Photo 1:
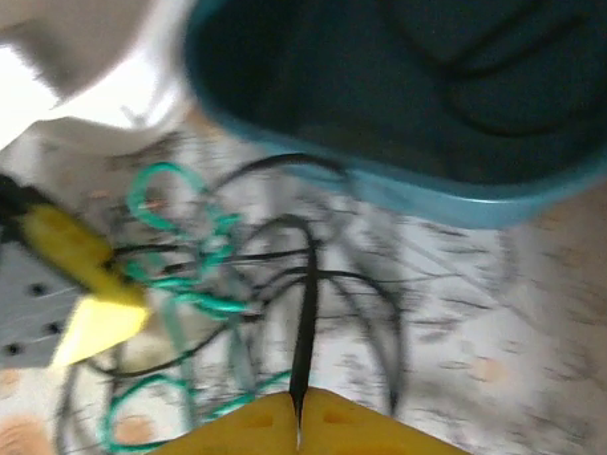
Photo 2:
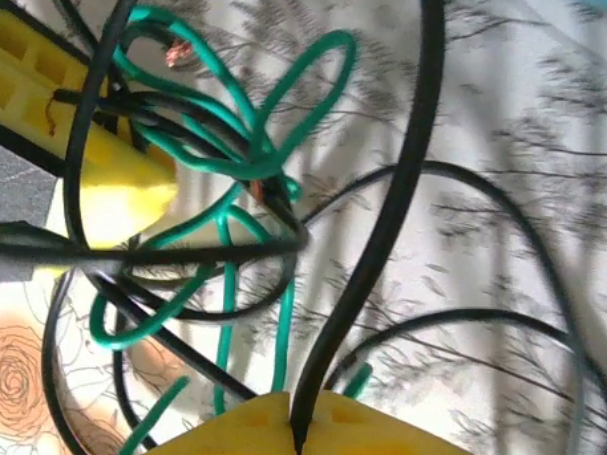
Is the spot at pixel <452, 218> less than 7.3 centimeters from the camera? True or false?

False

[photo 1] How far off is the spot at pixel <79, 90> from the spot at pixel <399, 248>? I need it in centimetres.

Roughly 14.2 centimeters

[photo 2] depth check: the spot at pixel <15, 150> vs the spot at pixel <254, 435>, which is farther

The spot at pixel <15, 150>

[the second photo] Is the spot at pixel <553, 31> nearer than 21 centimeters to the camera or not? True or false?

True

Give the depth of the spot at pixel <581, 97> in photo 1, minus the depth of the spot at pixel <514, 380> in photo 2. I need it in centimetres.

9.2 centimeters

